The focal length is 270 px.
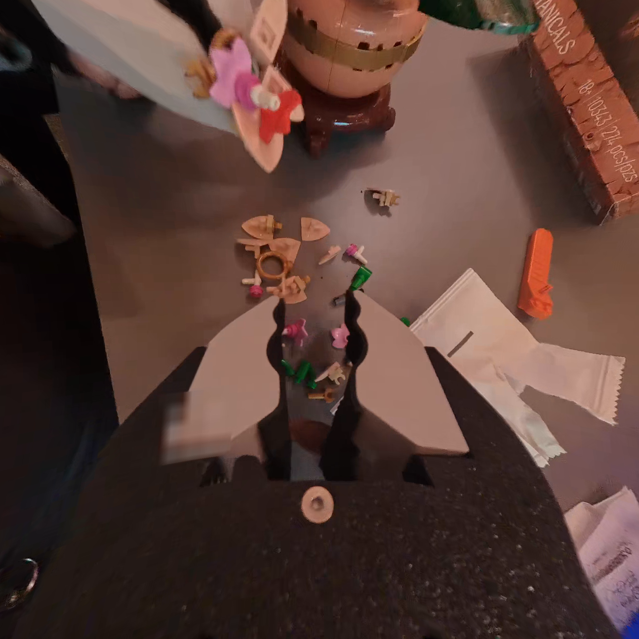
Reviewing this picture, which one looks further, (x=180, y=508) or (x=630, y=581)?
(x=630, y=581)

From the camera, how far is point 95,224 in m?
0.15

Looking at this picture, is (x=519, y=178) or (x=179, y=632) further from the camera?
(x=519, y=178)

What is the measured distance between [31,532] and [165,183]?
246mm

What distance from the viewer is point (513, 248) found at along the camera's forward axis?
198 millimetres

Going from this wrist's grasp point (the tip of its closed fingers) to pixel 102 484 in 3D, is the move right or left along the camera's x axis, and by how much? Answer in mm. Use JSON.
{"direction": "left", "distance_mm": 44}

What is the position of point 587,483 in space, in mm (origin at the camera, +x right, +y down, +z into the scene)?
(166, 102, 166)

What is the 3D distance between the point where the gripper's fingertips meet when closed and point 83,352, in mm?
207

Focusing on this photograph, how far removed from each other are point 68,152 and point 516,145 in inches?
12.58

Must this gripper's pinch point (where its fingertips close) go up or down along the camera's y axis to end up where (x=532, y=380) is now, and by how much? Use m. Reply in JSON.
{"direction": "down", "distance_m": 0.041}

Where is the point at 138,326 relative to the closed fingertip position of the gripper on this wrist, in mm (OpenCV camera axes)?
(-94, 15, -2)

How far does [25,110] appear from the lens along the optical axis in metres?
0.20

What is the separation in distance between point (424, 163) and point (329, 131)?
0.08m

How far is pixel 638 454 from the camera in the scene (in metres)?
0.18

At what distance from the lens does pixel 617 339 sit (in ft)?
0.64

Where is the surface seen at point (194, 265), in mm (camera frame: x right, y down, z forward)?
(-72, -31, 154)

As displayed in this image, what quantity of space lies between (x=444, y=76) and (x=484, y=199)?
117mm

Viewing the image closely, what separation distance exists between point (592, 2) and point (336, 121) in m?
0.19

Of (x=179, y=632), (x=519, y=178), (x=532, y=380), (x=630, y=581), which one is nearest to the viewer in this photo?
(x=179, y=632)

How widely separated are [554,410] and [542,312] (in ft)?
0.21

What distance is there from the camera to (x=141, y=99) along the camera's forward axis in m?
0.17

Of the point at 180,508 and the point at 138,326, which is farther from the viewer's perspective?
the point at 138,326

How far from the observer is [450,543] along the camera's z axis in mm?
45

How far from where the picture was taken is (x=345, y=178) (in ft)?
0.61

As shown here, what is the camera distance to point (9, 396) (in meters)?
0.17

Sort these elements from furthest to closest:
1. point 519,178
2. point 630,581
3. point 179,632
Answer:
1. point 519,178
2. point 630,581
3. point 179,632

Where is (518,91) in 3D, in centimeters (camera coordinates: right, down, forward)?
(17.6, -20.3, 23.8)
